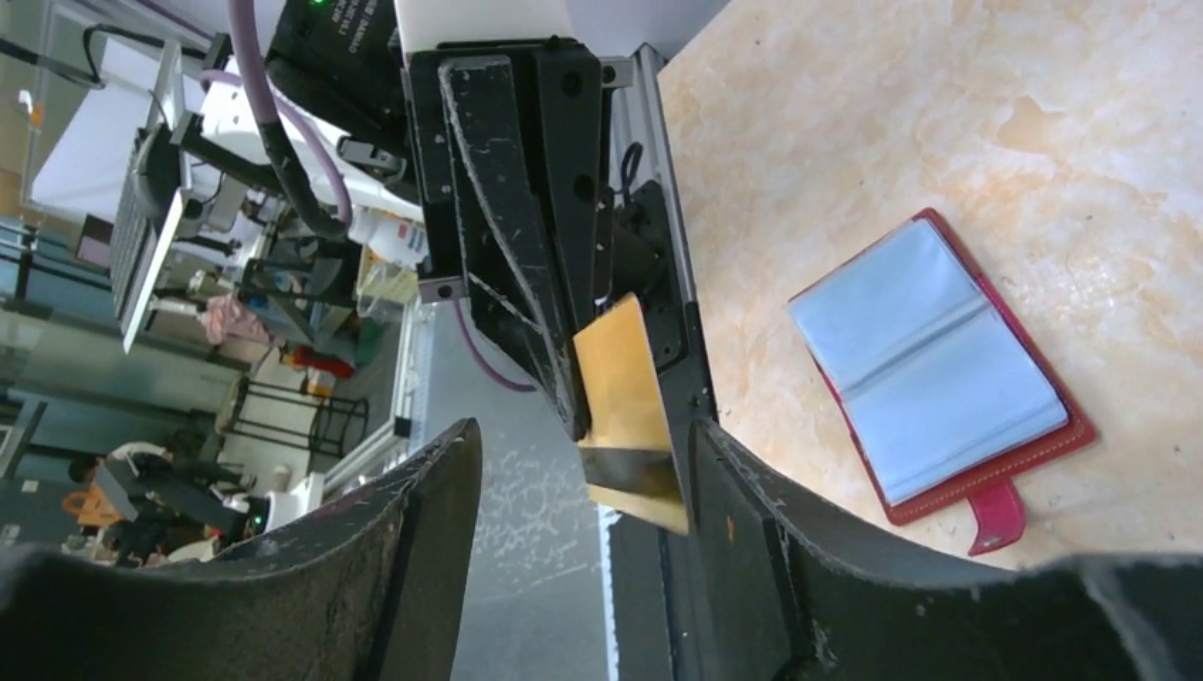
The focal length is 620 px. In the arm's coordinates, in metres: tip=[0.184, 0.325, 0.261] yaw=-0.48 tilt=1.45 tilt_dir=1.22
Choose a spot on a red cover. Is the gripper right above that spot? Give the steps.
Red cover: at (983, 483)
Spot straight below the gripper: (648, 450)
Offset right in the picture ≈ 0.017 m
Offset up in the picture ≈ 0.032 m (measured parallel to the ground, though from here the point appears below the landing spot)
Picture right, in the arm's axes = (cos(yaw), sin(yaw)) = (cos(-0.48), sin(-0.48)) = (0.887, -0.462)
Picture up, in the arm's axes = (-sin(yaw), cos(yaw)) = (0.462, 0.887)
Move = offset right * picture right + offset up * picture up = 0.017 * (0.887, -0.462) + 0.032 * (0.462, 0.887) = (0.030, 0.021) m
Target = tip + move = (0.184, 0.325) + (0.030, 0.021) = (0.214, 0.346) m
Distance to move = sqrt(0.030^2 + 0.021^2) = 0.037 m
Lined up (within 0.02 m)? 0.037 >= 0.02, so no
